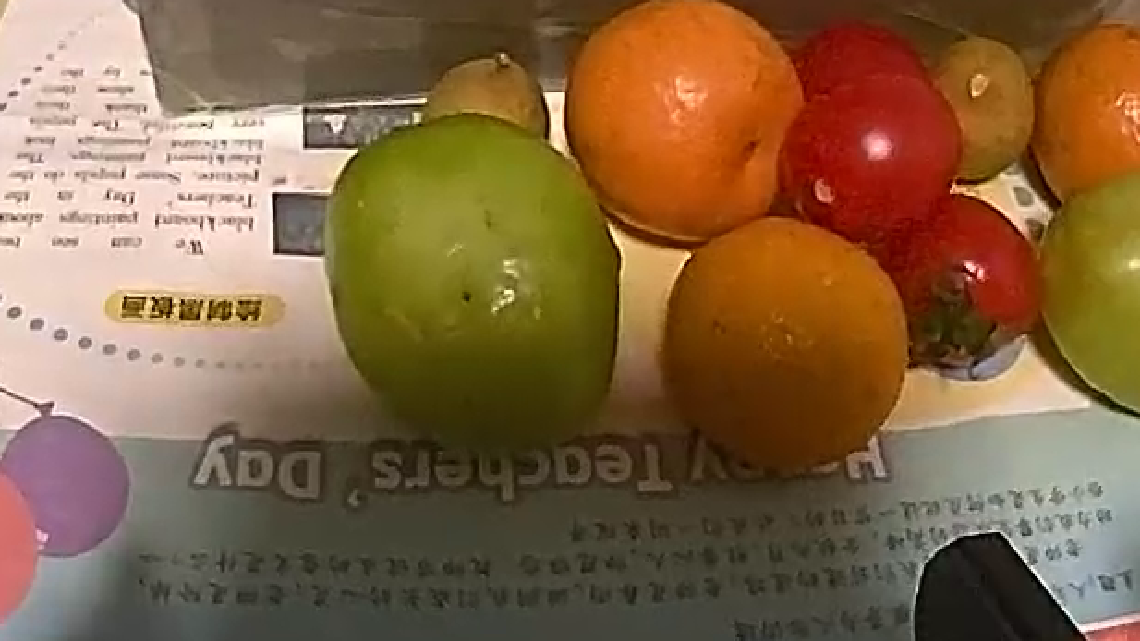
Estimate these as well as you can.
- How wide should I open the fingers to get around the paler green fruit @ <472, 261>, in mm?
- approximately 42 mm
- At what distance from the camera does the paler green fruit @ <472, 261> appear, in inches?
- approximately 6.2 in
